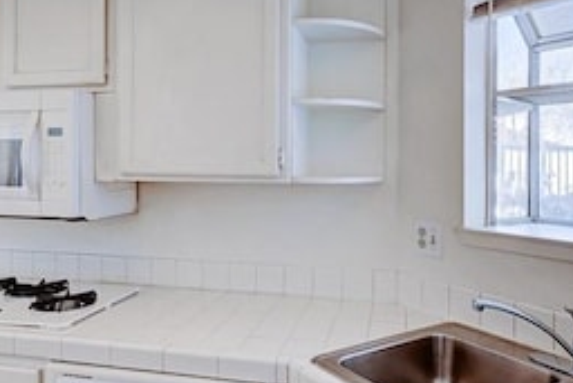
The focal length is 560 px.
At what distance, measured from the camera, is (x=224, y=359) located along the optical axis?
150cm

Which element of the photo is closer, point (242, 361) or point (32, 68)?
point (242, 361)

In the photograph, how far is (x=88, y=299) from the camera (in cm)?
197

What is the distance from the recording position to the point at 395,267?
206 centimetres

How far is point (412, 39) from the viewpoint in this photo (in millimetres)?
1984

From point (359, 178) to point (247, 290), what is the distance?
2.08 ft

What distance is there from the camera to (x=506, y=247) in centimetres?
167

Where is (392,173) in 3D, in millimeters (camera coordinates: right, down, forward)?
(391, -70, 2068)

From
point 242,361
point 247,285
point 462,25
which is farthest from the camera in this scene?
point 247,285

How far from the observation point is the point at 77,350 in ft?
5.23

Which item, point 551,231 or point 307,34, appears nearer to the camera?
point 551,231

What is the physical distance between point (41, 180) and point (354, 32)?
1.22 m

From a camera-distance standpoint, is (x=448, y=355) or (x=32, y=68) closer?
(x=448, y=355)

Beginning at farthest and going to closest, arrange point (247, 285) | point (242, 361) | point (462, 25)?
point (247, 285)
point (462, 25)
point (242, 361)

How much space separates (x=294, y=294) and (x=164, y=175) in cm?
67

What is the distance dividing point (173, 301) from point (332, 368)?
2.70 feet

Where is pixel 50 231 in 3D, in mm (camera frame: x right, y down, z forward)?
(-1019, 170, 2424)

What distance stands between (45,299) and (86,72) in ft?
2.67

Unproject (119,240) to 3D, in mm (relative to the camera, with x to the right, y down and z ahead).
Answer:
(-697, 202, 2351)

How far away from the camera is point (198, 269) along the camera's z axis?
227 cm

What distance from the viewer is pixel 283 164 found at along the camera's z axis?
1.84 metres

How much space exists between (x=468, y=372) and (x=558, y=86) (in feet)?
2.91

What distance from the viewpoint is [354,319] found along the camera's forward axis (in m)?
1.87
